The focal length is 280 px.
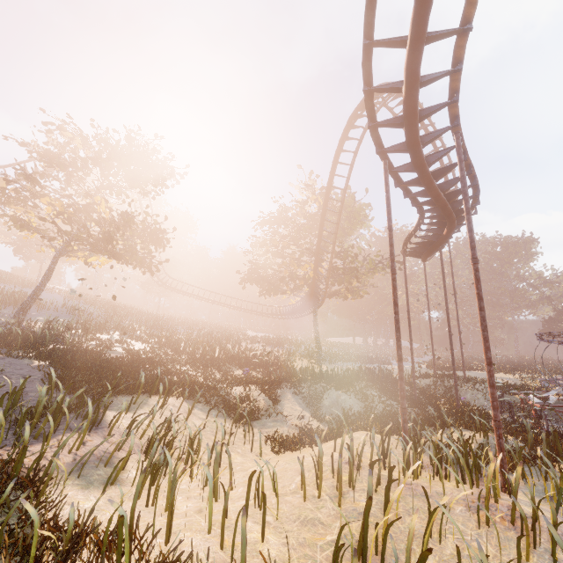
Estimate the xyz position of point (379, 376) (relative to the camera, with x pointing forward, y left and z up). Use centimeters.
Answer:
(1847, -644, -626)

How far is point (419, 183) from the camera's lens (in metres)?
9.69

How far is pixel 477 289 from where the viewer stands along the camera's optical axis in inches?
289

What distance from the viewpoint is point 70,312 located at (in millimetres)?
28078

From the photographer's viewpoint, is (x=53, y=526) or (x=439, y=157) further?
(x=439, y=157)

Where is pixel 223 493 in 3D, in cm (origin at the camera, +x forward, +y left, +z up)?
(609, 127, -460)

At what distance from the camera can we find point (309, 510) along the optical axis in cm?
501

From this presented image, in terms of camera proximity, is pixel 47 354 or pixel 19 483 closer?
pixel 19 483

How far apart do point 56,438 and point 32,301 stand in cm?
1653

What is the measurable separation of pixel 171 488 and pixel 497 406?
724 centimetres

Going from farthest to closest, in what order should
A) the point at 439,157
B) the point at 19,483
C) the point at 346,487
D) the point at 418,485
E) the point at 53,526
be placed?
the point at 439,157, the point at 418,485, the point at 346,487, the point at 19,483, the point at 53,526

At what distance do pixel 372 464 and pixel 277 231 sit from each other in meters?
28.0

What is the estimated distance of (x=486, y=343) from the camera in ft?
23.0

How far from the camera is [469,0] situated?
19.6 feet

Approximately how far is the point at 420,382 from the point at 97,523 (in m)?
22.6

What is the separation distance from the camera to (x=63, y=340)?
17734 mm

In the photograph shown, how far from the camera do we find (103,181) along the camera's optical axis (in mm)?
20359

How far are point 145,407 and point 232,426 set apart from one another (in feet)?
10.2

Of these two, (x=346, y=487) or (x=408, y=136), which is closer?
(x=346, y=487)

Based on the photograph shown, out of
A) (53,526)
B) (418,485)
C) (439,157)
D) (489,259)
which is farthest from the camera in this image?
(489,259)

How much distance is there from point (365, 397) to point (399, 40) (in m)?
15.1

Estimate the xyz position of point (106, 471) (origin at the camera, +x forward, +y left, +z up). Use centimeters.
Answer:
(606, 376, -408)

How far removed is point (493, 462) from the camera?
200 inches
